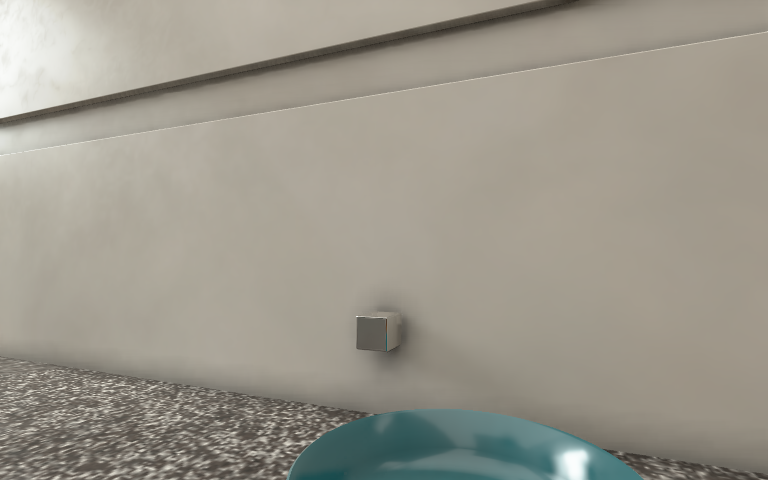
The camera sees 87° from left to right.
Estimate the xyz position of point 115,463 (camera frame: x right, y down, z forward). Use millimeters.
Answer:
(-255, 213, 386)

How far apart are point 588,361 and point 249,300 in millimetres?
454

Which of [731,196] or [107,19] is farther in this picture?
[107,19]

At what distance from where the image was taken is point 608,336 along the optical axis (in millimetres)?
429

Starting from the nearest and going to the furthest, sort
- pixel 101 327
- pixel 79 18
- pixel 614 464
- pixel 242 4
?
pixel 614 464 → pixel 242 4 → pixel 101 327 → pixel 79 18

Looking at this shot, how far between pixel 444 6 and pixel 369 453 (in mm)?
516

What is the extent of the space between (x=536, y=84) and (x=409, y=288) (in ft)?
0.935

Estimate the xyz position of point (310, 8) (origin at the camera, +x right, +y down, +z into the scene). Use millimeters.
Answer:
(-108, -339, 595)

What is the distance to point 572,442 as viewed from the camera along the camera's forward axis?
0.307 m

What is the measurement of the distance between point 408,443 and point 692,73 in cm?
45.8

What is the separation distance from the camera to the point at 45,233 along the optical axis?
795 millimetres

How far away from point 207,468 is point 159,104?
0.614m

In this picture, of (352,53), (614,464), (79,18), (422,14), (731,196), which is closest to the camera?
(614,464)

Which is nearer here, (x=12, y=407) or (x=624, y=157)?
(x=624, y=157)

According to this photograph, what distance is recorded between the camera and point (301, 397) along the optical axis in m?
0.561

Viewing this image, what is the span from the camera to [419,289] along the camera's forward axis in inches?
20.01

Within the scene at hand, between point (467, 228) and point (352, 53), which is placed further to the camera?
point (352, 53)

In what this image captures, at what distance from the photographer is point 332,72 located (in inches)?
23.31

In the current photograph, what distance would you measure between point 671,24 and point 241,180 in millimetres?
578

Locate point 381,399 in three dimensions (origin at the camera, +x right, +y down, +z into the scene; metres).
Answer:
(-0.003, 0.203, 0.518)

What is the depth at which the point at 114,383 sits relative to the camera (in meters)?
0.644

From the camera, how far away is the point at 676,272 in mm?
410

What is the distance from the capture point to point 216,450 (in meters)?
0.415
